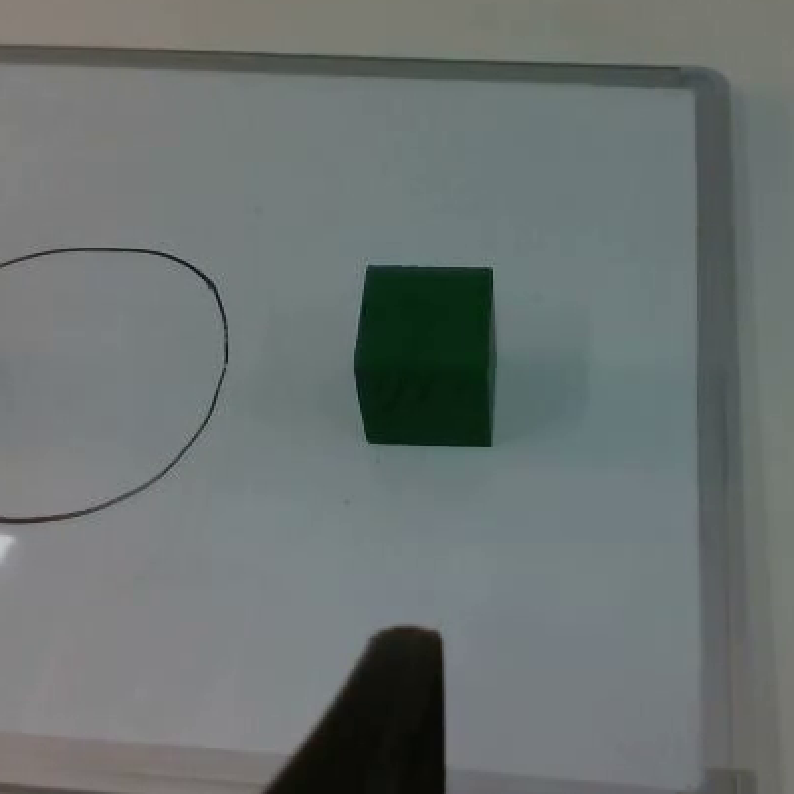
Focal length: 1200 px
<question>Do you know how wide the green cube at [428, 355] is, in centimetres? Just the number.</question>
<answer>5.0</answer>
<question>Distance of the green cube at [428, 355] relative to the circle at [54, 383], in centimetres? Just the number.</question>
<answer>17.1</answer>
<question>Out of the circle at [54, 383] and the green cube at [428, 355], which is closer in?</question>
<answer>green cube</answer>
